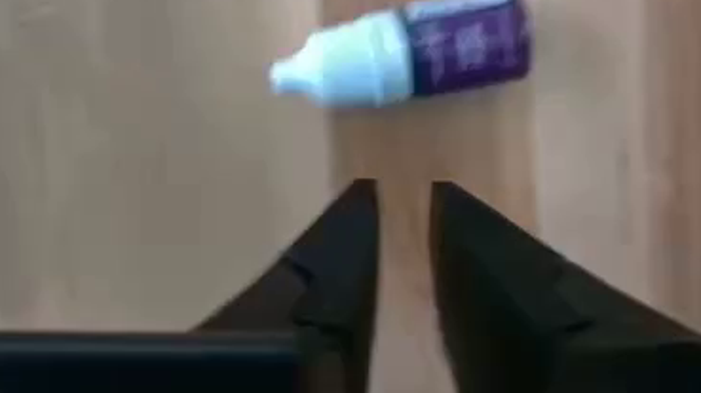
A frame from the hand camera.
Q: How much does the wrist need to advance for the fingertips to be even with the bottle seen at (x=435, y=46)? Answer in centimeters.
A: About 2.3 cm.
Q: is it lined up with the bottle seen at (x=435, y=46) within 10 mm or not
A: no
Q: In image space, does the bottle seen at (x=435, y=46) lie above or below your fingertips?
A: Above.
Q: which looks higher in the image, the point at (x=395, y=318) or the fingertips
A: The fingertips.
